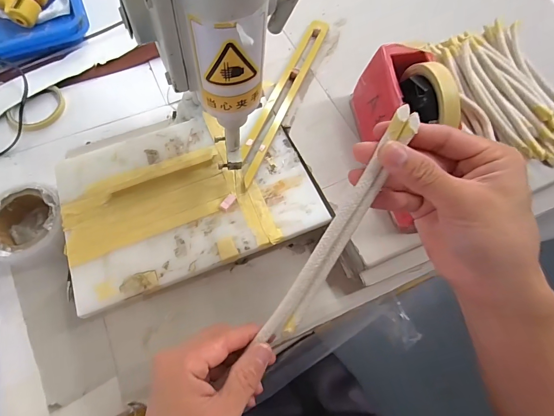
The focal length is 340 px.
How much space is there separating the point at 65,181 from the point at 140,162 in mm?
94

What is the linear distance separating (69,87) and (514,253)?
1.965 ft

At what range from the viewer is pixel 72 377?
36.6 centimetres

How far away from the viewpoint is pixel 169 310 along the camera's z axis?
0.41m

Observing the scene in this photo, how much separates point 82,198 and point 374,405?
0.55 meters

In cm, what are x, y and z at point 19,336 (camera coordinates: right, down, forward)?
(-30.4, 15.1, 37.5)

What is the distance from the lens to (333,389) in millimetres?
565

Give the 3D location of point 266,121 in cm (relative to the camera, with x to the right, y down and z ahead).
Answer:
(-1.7, -11.8, 44.7)

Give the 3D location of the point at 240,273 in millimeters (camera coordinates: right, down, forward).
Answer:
(-49, 83, 433)

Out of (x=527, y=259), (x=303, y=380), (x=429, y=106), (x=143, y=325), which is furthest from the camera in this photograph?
(x=303, y=380)

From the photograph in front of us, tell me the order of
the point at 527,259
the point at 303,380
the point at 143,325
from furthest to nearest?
the point at 303,380 → the point at 143,325 → the point at 527,259

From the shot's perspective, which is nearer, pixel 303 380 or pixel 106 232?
pixel 106 232

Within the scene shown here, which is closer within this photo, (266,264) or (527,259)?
(527,259)

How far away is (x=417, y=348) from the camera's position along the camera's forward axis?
0.54 meters

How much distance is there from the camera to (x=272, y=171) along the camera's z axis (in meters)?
0.42

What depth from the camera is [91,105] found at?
501mm

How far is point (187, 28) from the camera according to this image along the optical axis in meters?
0.21

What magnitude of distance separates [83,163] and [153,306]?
0.20 meters

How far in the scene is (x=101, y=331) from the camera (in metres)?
0.39

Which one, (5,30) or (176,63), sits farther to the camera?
(5,30)

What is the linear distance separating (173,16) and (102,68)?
1.356ft

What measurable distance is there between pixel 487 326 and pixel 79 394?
0.40 m

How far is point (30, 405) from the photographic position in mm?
353
